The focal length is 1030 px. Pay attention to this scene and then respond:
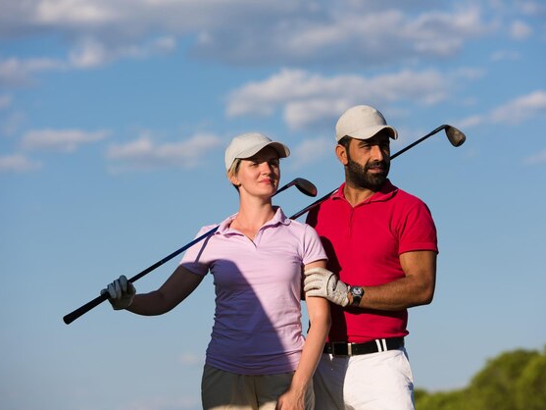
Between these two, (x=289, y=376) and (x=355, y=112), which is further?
(x=355, y=112)

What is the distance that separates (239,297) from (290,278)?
0.28 metres

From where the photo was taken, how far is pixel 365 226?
5.95 meters

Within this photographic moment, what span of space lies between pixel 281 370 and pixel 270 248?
24.4 inches

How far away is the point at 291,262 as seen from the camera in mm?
5249

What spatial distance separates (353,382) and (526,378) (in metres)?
28.3

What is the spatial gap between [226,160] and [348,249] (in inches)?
36.1

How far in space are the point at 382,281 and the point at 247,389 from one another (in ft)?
3.67

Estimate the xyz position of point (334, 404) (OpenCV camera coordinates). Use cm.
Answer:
(36, 115, 592)

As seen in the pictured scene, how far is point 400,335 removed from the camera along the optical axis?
231 inches

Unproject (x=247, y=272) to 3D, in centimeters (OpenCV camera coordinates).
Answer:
(-13, 34, 522)

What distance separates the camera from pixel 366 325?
5.81 meters

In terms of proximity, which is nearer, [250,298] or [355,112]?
[250,298]

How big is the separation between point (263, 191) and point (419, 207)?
1064 millimetres

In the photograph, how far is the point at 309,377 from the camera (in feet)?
16.9

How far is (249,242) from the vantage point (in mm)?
5303

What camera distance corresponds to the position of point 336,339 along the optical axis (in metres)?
5.87

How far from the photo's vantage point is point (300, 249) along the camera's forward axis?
534cm

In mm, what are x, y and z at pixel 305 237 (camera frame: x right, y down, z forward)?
(169, 172, 5373)

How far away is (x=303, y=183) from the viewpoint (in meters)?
6.43
